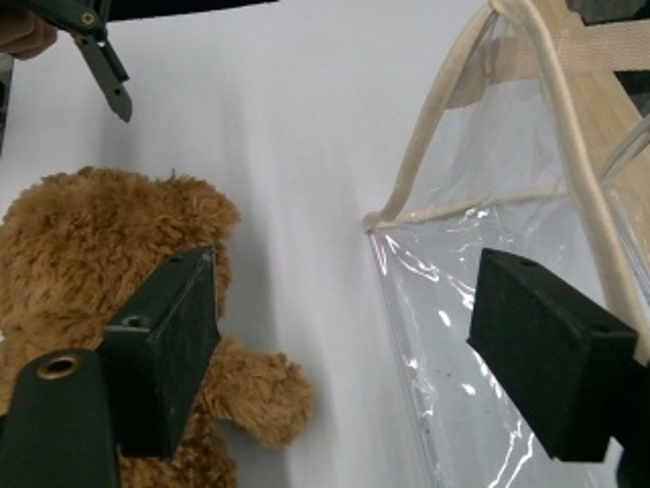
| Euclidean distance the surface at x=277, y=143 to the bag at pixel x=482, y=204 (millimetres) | 182 |
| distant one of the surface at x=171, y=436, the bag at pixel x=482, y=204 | bag at pixel x=482, y=204 |
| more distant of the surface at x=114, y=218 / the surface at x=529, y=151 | surface at x=529, y=151 |
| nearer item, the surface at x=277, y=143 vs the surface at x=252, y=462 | surface at x=252, y=462 |
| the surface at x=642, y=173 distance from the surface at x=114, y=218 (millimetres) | 436 |
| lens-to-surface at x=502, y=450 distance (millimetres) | 289 |
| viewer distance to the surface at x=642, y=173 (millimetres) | 407 |
